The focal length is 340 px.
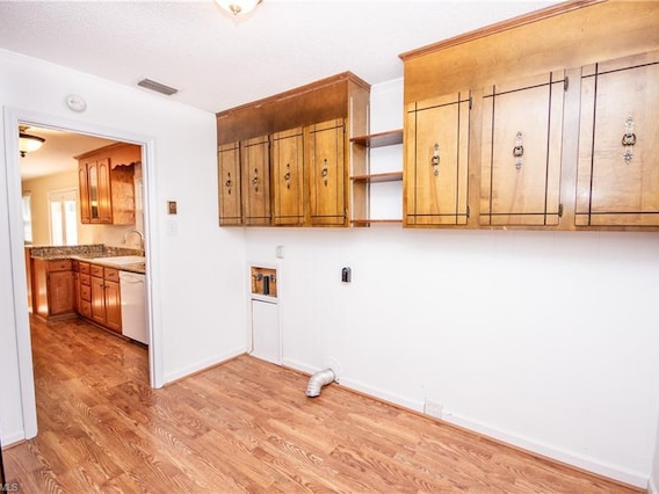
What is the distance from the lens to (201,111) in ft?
10.3

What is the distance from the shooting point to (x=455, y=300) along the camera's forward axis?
7.39 feet

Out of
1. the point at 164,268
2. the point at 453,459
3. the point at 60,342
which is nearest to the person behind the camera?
the point at 453,459

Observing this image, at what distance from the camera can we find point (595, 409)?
5.97ft

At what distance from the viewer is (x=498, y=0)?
5.18 ft

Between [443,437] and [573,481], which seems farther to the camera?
[443,437]

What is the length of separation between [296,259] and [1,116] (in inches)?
84.1

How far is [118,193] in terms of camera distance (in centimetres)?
452

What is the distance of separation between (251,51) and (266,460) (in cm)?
243

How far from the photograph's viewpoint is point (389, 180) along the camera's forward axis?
8.17ft

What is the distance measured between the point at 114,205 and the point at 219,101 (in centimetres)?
258

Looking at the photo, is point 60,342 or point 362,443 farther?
point 60,342

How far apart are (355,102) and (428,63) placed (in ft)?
1.95

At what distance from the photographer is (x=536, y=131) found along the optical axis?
1675mm

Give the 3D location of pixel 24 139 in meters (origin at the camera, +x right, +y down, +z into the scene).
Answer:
(-3.18, -1.12, 3.65)

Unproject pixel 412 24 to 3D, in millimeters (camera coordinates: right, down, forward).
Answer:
(441, -1175, 1782)

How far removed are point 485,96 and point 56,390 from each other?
3816 millimetres

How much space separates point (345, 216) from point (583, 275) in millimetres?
1466

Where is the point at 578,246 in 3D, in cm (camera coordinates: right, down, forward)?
(137, 0, 183)

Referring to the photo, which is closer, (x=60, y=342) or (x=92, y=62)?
(x=92, y=62)

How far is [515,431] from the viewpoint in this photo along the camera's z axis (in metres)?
2.06

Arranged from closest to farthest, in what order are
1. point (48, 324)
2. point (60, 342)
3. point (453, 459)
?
point (453, 459) < point (60, 342) < point (48, 324)

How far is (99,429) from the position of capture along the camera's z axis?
7.59 ft
